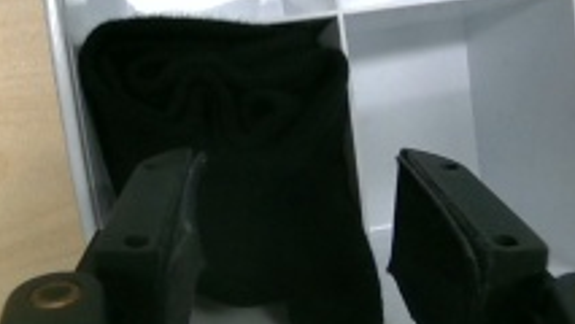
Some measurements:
[request] Report the depth value at the point at (44, 82). I need it in cm. Tell me briefly.
[reply] Along the camera's viewing axis, the point at (44, 82) is 18 cm out.
[request] Report the depth value at the point at (479, 152). I need it in cm. Tell me briefly.
[reply] Along the camera's viewing axis, the point at (479, 152) is 21 cm out.
[request] Report the depth value at the point at (147, 303). I need it in cm. Tell me briefly.
[reply] Along the camera's viewing axis, the point at (147, 303) is 7 cm out.
[request] Report the depth value at the point at (39, 211). I need it in cm. Tell me briefly.
[reply] Along the camera's viewing axis, the point at (39, 211) is 18 cm out.
